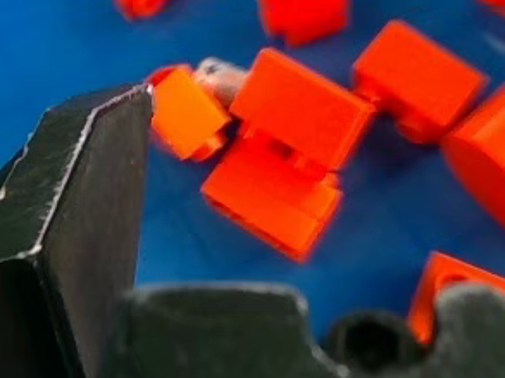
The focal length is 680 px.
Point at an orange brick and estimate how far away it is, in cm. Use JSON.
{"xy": [404, 73], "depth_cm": 18.4}
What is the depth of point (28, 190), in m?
0.064
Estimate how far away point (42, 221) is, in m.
0.061
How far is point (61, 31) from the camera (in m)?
0.222
